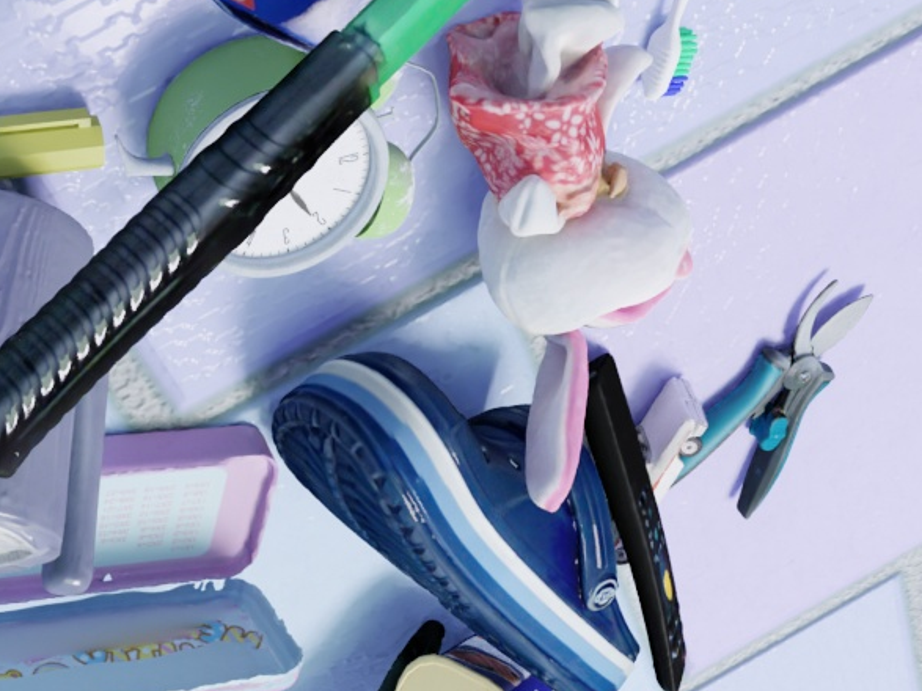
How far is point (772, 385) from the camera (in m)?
0.707
